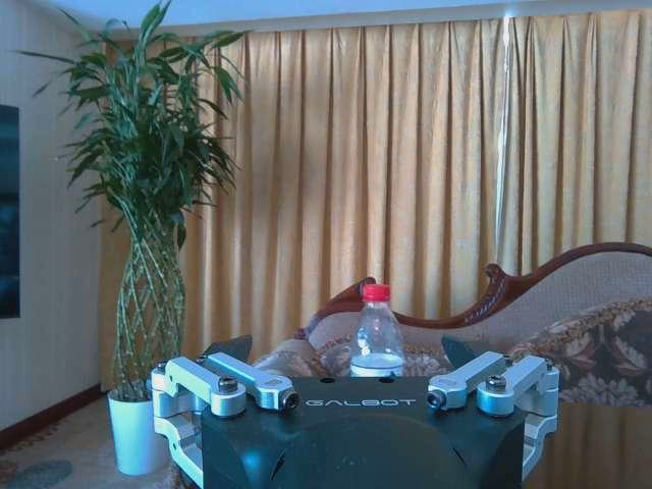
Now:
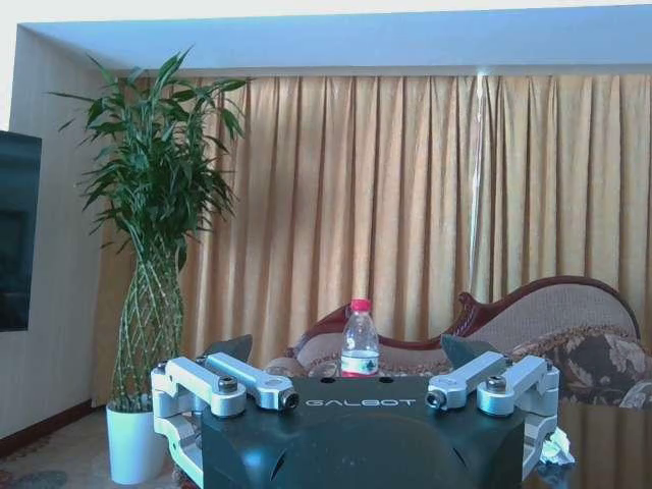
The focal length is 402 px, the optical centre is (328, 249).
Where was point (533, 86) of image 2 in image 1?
[568, 27]
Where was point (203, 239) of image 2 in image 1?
[205, 214]
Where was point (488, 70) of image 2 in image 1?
[516, 10]
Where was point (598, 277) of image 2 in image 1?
[643, 243]
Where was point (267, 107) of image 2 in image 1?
[268, 67]
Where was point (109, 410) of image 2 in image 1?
[111, 399]
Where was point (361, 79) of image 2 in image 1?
[371, 30]
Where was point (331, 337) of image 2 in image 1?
[345, 317]
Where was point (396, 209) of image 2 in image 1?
[413, 174]
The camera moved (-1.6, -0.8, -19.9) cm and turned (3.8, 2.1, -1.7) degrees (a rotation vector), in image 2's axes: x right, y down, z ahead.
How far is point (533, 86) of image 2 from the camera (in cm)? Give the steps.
In image 1: (568, 27)
Lens distortion: small
Without the rotation = (568, 27) rotated by (-3.8, -2.1, 1.7) degrees = (547, 71)
Disparity in y = 71 - 86 = -15 px
Pixels from centre = 71 - 249 = -178 px
Depth = (focal length * move down - pixels from centre * move ahead) / disparity = (402 * (-0.8) - (-178) * (-19.9)) / (-15) = (-321.6 - 3542.2) / (-15) = -3863.8 / (-15) = 257.6 cm
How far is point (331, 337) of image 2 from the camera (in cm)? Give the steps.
In image 1: (345, 317)
Lens distortion: small
Without the rotation = (345, 317) rotated by (-3.8, -2.1, 1.7) degrees = (328, 345)
Disparity in y = 345 - 337 = 8 px, too small to triangulate
Depth by eye ~ 202.7 cm
